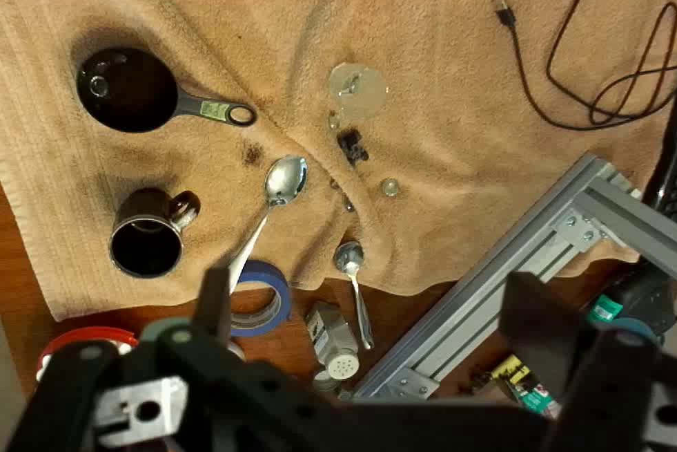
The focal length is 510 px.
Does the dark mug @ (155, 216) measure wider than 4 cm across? Yes
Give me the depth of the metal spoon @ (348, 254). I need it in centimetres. Roughly 63.1 cm.
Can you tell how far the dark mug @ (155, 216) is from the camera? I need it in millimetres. It's about 492 mm away.
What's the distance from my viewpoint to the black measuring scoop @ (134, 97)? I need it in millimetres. 508 mm from the camera.
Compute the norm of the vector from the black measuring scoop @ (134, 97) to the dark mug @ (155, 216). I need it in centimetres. Around 12.3 cm.
